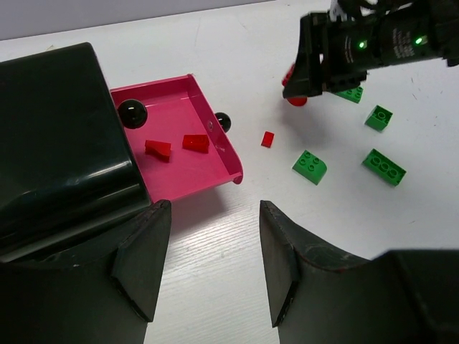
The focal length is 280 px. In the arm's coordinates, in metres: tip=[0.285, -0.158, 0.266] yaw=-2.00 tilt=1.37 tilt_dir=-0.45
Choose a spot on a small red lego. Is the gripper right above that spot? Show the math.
Small red lego: pixel (156, 148)
Where the gripper would land: (199, 276)
Offset right in the image ≈ -0.063 m
Offset up in the image ≈ 0.140 m
Image right, in the arm's axes = (cos(yaw), sin(yaw)) = (cos(-2.00), sin(-2.00)) = (-0.416, -0.909)
Image up, in the arm's axes = (-sin(yaw), cos(yaw)) = (0.909, -0.416)
Move = offset right * image right + offset up * image up = -0.063 * (-0.416, -0.909) + 0.140 * (0.909, -0.416) = (0.153, -0.001) m
Goal = tip + move = (0.285, -0.158) + (0.153, -0.001) = (0.438, -0.159) m
Length of the move = sqrt(0.153^2 + (-0.001)^2) = 0.153 m
Lined up (within 0.02 m)? 0.153 >= 0.02, so no
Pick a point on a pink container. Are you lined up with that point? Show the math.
Pink container: pixel (179, 110)
Where the gripper would land: (199, 276)
Offset right in the image ≈ -0.041 m
Offset up in the image ≈ 0.214 m
Image right, in the arm's axes = (cos(yaw), sin(yaw)) = (cos(-2.00), sin(-2.00)) = (-0.416, -0.909)
Image up, in the arm's axes = (-sin(yaw), cos(yaw)) = (0.909, -0.416)
Move = offset right * image right + offset up * image up = -0.041 * (-0.416, -0.909) + 0.214 * (0.909, -0.416) = (0.212, -0.052) m
Goal = tip + move = (0.285, -0.158) + (0.212, -0.052) = (0.497, -0.210) m
Length of the move = sqrt(0.212^2 + (-0.052)^2) = 0.218 m
Lined up (within 0.02 m)? 0.218 >= 0.02, so no
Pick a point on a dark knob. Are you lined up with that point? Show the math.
Dark knob: pixel (133, 114)
Where the gripper would land: (199, 276)
Offset right in the image ≈ -0.079 m
Offset up in the image ≈ 0.131 m
Image right, in the arm's axes = (cos(yaw), sin(yaw)) = (cos(-2.00), sin(-2.00)) = (-0.416, -0.909)
Image up, in the arm's axes = (-sin(yaw), cos(yaw)) = (0.909, -0.416)
Move = offset right * image right + offset up * image up = -0.079 * (-0.416, -0.909) + 0.131 * (0.909, -0.416) = (0.152, 0.017) m
Goal = tip + move = (0.285, -0.158) + (0.152, 0.017) = (0.437, -0.141) m
Length of the move = sqrt(0.152^2 + 0.017^2) = 0.153 m
Lined up (within 0.02 m)? 0.153 >= 0.02, so no
